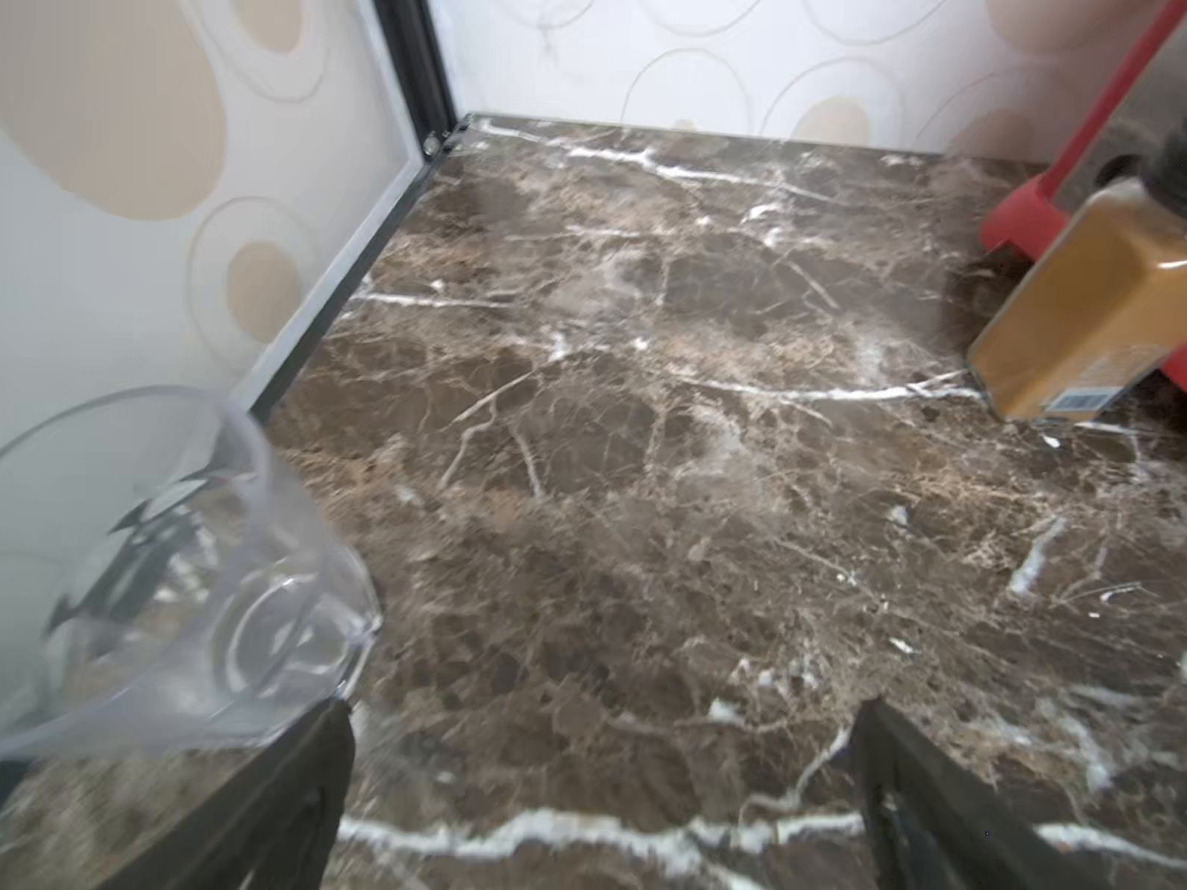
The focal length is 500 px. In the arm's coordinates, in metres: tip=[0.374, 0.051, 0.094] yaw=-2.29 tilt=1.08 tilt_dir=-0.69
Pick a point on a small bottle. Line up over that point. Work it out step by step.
Small bottle: pixel (1168, 245)
Going straight down, the gripper lands at: (612, 763)
Offset right in the image ≈ 0.178 m
Offset up in the image ≈ 0.124 m
Image right, in the arm's axes = (cos(yaw), sin(yaw)) = (cos(-2.29), sin(-2.29)) = (-0.659, -0.752)
Image up, in the arm's axes = (-sin(yaw), cos(yaw)) = (0.752, -0.659)
Move = offset right * image right + offset up * image up = 0.178 * (-0.659, -0.752) + 0.124 * (0.752, -0.659) = (-0.024, -0.216) m
Target = tip + move = (0.374, 0.051) + (-0.024, -0.216) = (0.350, -0.165) m
Distance to move = sqrt((-0.024)^2 + (-0.216)^2) = 0.217 m
Lined up before moving (within 0.02 m)? 0.217 >= 0.02, so no
